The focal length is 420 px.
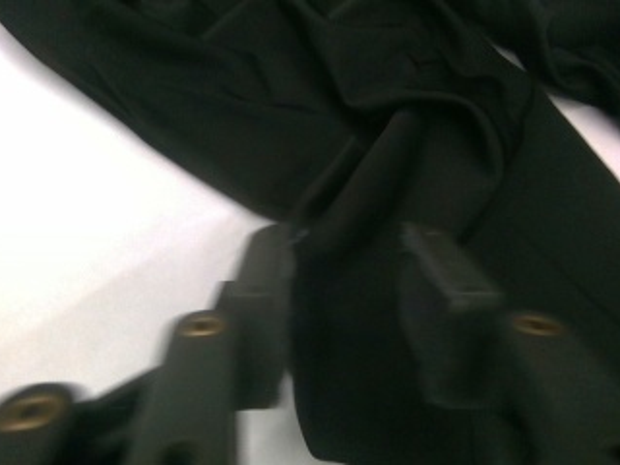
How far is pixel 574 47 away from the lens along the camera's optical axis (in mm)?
231

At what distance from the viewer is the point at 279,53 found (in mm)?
198

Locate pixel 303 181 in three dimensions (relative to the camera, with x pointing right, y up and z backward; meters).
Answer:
(-0.003, 0.020, -0.167)

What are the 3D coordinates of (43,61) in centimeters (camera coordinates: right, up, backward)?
(-11.8, 7.6, -18.4)

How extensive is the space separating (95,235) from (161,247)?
0.02 m

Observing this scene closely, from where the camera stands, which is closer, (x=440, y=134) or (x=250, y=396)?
(x=250, y=396)

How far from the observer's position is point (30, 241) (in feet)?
0.48

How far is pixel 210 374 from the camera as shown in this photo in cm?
5.9

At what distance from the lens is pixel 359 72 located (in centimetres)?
19.8

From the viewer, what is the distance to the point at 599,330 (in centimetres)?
16.1

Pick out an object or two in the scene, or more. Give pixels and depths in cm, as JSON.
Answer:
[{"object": "black cloth", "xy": [398, 163], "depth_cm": 17.4}]

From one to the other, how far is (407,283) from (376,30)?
0.17 metres

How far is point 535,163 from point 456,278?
0.476 feet

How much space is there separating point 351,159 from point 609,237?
0.384 feet

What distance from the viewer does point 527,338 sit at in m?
0.07

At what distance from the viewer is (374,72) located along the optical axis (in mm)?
200

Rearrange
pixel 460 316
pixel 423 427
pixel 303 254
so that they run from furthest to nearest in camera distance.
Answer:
pixel 303 254 → pixel 423 427 → pixel 460 316

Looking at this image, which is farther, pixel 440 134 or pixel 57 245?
pixel 440 134
